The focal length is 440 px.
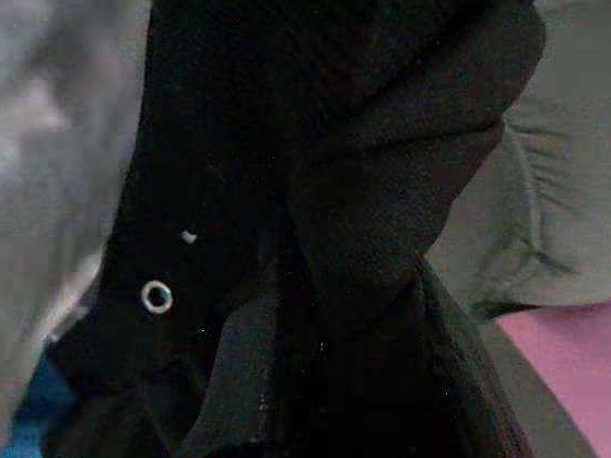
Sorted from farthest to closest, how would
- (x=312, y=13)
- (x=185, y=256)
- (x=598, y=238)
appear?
(x=598, y=238) → (x=185, y=256) → (x=312, y=13)

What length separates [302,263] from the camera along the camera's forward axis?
2.95 inches

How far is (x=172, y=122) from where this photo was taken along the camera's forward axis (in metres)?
0.08

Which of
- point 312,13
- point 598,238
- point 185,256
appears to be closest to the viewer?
point 312,13

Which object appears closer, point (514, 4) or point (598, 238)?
point (514, 4)

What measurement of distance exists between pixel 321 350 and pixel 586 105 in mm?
281

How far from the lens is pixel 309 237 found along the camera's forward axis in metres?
0.06

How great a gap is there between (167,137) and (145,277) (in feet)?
0.13

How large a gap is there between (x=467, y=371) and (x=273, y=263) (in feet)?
0.11

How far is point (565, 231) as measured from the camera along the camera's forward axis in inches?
10.69

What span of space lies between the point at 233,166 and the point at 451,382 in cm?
4.9

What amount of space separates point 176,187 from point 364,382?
0.170ft

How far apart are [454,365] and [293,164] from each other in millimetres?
37

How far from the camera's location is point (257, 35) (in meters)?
0.06

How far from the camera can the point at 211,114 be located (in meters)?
0.07

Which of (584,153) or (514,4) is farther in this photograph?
(584,153)

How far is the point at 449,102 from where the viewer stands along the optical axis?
5.9 centimetres

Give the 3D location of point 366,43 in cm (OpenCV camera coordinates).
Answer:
(0.8, -2.3, 5.4)

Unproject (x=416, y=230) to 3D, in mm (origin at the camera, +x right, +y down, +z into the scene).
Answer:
(16, 0, 63)

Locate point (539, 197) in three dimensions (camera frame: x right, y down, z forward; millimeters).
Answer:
(144, -20, 276)

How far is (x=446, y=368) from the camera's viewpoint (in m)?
0.07

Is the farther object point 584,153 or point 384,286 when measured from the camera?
point 584,153

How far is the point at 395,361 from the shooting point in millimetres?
66
